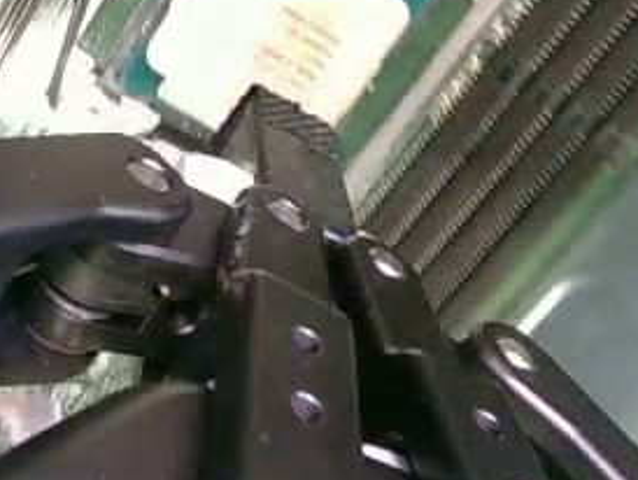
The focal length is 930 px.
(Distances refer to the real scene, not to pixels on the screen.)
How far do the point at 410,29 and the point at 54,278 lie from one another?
11.1 centimetres

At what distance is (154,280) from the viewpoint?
112 mm

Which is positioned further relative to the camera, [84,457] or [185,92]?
[185,92]

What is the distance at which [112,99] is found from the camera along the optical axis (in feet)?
0.631

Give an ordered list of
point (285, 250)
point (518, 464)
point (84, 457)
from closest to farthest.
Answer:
1. point (84, 457)
2. point (518, 464)
3. point (285, 250)

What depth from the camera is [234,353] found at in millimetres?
91

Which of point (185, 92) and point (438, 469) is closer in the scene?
point (438, 469)

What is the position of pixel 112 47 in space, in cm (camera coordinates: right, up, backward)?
(-4.3, 4.0, -18.8)

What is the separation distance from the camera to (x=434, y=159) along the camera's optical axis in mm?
214

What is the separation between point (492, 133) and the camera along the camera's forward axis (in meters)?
0.213

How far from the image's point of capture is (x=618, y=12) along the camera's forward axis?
202mm

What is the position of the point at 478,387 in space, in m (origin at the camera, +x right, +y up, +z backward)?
(0.018, -0.017, -0.109)

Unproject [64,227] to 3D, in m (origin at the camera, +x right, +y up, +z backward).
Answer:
(-0.028, 0.001, -0.099)

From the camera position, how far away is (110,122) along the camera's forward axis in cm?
19.5

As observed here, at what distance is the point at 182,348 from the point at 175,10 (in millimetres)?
92

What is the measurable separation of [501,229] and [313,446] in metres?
0.152

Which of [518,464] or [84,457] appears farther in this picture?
[518,464]

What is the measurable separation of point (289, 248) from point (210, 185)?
2.5 centimetres

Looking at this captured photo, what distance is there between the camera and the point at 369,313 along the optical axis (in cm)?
12.0

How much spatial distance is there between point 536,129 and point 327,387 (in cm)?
13.7

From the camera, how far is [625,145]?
21.9 cm

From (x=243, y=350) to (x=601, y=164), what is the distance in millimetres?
153

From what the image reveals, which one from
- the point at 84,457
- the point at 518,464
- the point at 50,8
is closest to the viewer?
the point at 84,457
